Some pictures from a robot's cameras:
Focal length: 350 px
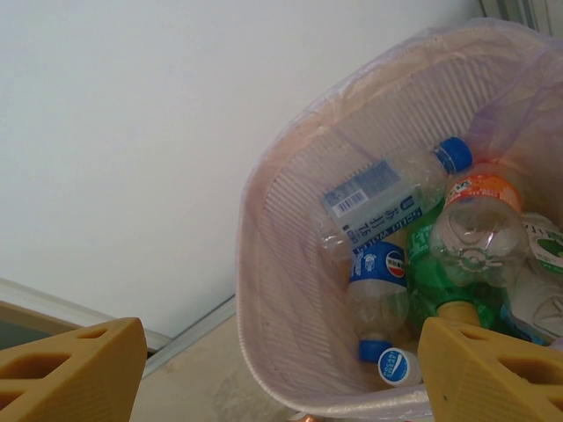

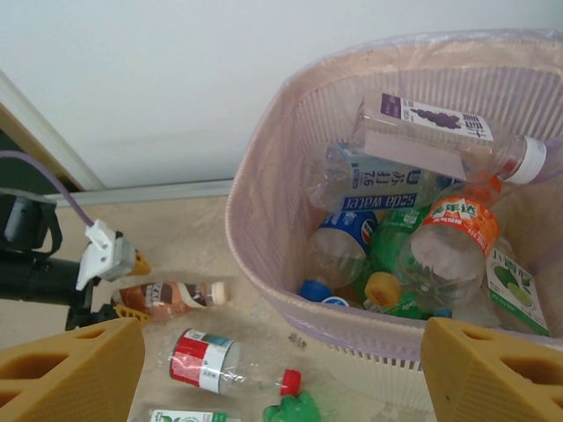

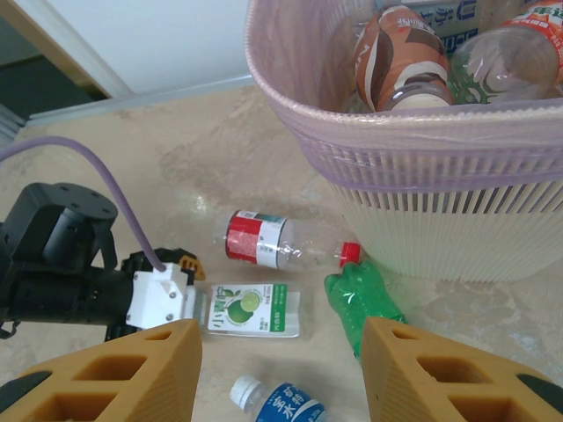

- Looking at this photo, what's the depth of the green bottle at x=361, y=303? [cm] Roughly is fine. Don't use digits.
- thirty-four centimetres
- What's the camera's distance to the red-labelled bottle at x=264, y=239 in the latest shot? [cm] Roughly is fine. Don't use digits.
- forty centimetres
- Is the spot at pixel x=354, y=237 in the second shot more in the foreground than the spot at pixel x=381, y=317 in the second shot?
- no
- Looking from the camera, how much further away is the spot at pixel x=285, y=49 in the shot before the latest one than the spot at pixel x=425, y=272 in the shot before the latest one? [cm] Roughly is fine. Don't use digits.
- twenty-six centimetres
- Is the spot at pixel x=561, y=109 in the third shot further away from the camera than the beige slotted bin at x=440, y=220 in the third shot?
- no
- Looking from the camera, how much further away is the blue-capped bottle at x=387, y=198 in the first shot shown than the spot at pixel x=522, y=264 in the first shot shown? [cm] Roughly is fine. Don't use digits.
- seven centimetres
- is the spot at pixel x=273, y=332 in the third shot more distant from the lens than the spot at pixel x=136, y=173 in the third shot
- no
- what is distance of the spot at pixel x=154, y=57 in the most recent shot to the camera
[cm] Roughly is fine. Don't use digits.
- seventy-two centimetres
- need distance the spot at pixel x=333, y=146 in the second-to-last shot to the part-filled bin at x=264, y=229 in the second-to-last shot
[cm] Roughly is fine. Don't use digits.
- eleven centimetres
